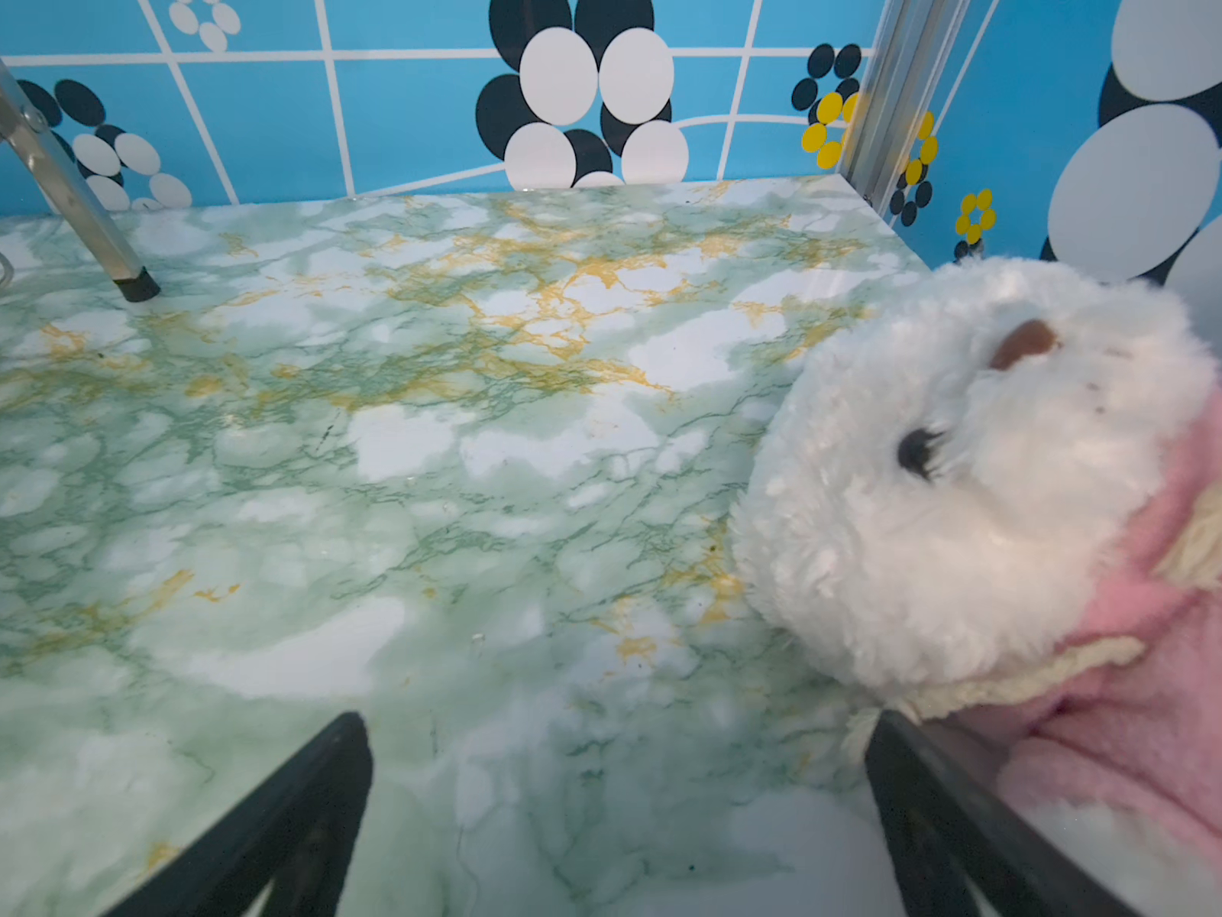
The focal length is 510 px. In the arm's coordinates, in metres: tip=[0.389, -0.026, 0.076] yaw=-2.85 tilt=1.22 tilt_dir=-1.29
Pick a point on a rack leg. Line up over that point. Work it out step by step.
Rack leg: at (50, 174)
Spot straight below the gripper: (598, 816)
Error right in the image: about -0.254 m
Error up in the image: about 0.212 m
Image right, in the arm's axes = (cos(yaw), sin(yaw)) = (cos(-2.85), sin(-2.85)) = (-0.958, -0.287)
Image up, in the arm's axes = (-sin(yaw), cos(yaw)) = (0.287, -0.958)
Move = error right * image right + error up * image up = -0.254 * (-0.958, -0.287) + 0.212 * (0.287, -0.958) = (0.304, -0.130) m
New position = tip + move = (0.389, -0.026) + (0.304, -0.130) = (0.693, -0.156) m
Distance to move = sqrt(0.304^2 + (-0.130)^2) = 0.331 m
Lined up before the move (within 0.02 m)? 0.331 >= 0.02, so no
